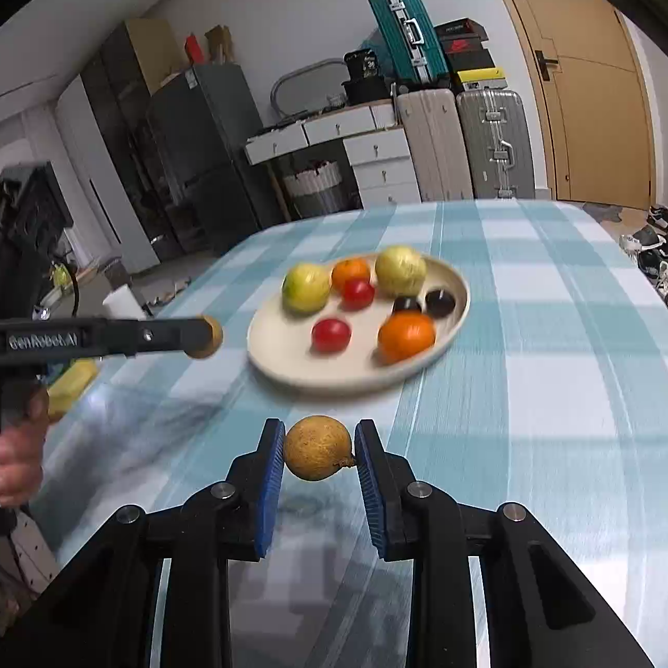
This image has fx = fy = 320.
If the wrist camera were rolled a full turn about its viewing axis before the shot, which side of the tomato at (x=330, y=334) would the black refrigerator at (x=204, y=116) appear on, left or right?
left
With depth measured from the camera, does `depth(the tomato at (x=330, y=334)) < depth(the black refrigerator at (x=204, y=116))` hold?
yes
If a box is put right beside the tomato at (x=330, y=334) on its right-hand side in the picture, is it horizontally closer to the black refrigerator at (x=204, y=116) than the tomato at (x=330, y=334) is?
no
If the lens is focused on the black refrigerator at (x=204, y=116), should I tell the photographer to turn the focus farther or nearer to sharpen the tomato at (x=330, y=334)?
nearer
